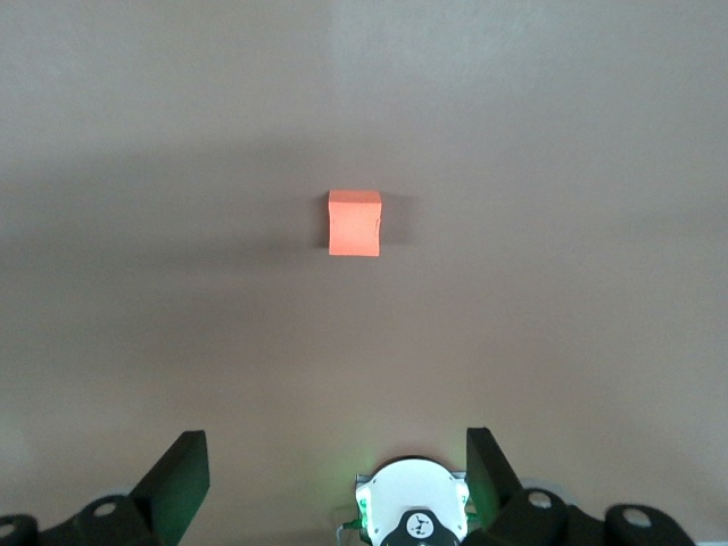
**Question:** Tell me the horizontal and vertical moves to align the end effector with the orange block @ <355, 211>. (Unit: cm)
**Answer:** 0 right; 9 up

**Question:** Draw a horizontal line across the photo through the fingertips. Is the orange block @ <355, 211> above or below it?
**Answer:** above

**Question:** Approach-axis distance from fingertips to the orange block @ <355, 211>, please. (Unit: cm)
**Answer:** 35

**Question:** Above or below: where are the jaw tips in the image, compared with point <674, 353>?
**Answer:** below

